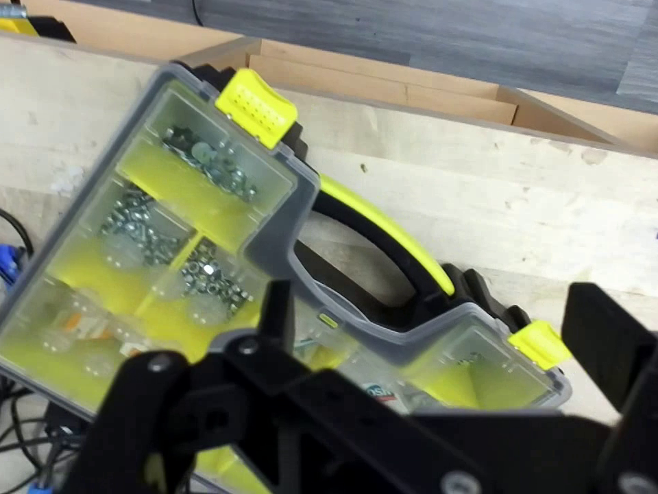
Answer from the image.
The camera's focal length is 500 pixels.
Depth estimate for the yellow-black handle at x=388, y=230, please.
Along the camera's viewing axis, the yellow-black handle at x=388, y=230 is 0.418 m out.
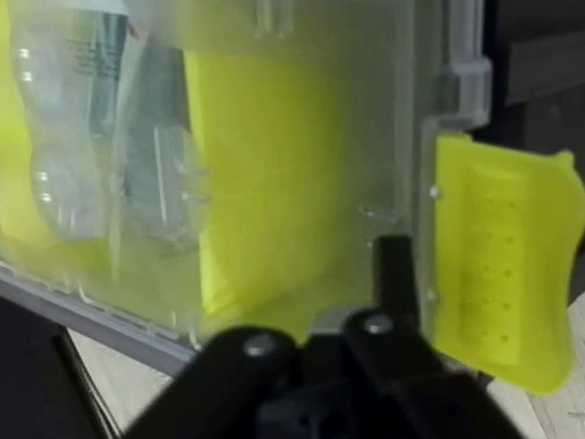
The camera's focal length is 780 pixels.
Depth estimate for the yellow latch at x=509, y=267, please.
Along the camera's viewing axis, the yellow latch at x=509, y=267 is 0.149 m out.
